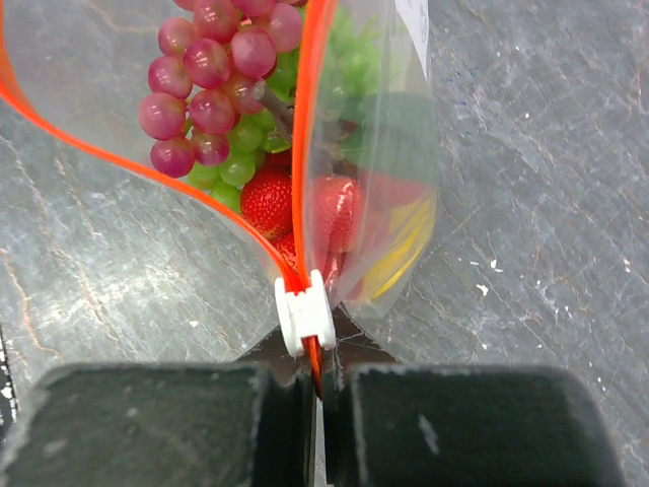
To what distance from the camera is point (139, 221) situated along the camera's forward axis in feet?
1.006

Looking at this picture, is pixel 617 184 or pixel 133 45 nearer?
pixel 133 45

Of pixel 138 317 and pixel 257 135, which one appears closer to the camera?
pixel 257 135

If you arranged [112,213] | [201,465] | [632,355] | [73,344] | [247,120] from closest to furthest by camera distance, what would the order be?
1. [201,465]
2. [247,120]
3. [73,344]
4. [112,213]
5. [632,355]

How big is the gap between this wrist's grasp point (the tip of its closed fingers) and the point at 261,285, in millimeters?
164

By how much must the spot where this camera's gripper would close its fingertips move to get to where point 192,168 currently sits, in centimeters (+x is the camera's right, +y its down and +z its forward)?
(-6.0, -5.2, 3.6)

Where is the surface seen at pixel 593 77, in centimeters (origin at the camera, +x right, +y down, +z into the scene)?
(27.9, -17.3, 40.5)

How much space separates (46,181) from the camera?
30.6 centimetres

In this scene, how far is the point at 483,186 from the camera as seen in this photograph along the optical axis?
354 mm

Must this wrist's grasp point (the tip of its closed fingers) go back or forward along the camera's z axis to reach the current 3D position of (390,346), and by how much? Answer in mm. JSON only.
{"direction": "forward", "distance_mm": 156}

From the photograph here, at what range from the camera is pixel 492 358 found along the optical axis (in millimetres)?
313

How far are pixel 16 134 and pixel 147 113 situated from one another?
242 millimetres

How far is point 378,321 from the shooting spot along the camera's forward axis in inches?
12.19

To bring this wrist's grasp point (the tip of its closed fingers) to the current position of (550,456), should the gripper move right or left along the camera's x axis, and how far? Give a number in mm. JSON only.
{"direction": "right", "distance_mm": 19}

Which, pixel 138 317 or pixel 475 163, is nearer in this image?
pixel 138 317

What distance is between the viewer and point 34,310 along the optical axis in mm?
280

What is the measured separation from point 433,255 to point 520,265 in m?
0.078

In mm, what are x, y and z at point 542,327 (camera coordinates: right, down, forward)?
(180, 68, 325)

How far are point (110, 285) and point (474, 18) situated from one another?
42.7cm

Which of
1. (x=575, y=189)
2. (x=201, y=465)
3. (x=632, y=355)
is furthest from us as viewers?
(x=575, y=189)

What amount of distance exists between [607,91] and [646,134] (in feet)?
0.187

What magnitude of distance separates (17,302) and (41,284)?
1.9 centimetres

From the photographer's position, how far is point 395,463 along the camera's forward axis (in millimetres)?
29

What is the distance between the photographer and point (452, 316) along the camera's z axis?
318 mm

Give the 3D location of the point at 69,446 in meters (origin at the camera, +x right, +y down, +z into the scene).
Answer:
(-0.019, 0.015, 0.030)

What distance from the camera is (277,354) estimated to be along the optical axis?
0.282 ft

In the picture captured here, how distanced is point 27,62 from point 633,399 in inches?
22.59
